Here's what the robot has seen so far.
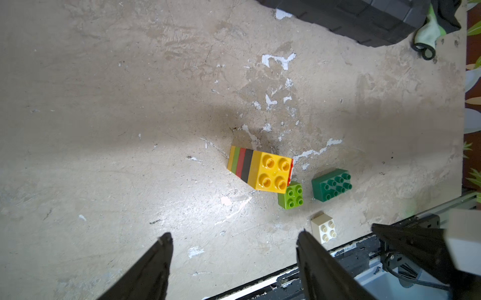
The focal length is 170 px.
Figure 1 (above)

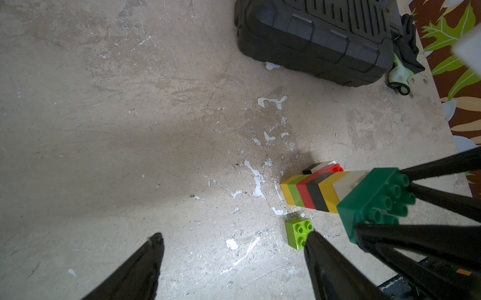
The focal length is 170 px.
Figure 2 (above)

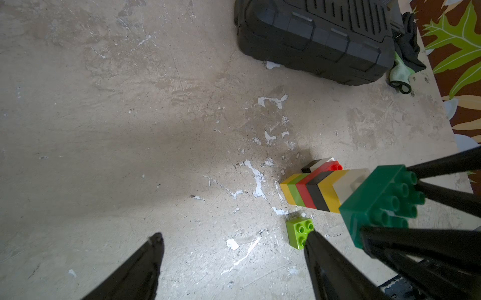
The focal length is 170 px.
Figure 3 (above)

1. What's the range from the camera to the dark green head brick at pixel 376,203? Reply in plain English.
Roughly 4.3 inches.
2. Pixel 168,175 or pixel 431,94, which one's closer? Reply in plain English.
The nearer one is pixel 168,175.
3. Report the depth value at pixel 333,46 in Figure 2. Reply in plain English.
9.8 inches.
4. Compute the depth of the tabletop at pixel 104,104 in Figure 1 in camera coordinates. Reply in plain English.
I'd say 7.4 inches.
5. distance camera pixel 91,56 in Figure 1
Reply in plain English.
It's about 7.1 inches away.
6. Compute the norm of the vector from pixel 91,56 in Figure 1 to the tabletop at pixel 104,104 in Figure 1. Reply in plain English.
About 1.9 inches apart.
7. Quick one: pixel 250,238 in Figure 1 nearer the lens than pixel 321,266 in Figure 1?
no
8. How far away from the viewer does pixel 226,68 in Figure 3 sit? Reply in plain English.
Its depth is about 10.4 inches.
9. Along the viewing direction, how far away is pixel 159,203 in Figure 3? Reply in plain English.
Looks like 7.9 inches.
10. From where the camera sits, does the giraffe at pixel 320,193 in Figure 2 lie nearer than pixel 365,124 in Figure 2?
yes
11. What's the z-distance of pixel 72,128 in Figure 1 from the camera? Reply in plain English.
Estimated at 7.0 inches.
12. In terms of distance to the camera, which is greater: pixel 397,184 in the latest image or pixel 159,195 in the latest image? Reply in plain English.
It's pixel 159,195 in the latest image.
